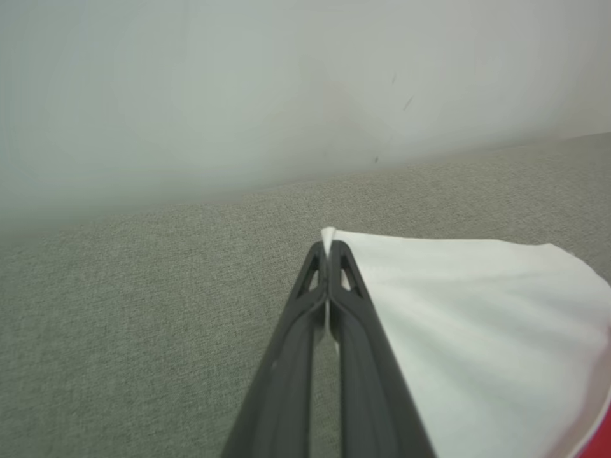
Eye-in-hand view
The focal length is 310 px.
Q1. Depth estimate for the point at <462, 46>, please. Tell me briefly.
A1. 372 mm from the camera.

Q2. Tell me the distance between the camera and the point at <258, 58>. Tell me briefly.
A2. Close to 308 mm.

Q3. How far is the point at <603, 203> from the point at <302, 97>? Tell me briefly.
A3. I get 340 mm.

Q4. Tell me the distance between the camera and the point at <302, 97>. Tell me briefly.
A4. Looks like 352 mm.

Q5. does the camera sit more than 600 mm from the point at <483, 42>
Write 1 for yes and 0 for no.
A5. 0

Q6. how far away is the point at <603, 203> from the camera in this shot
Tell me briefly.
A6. Looks like 299 mm.

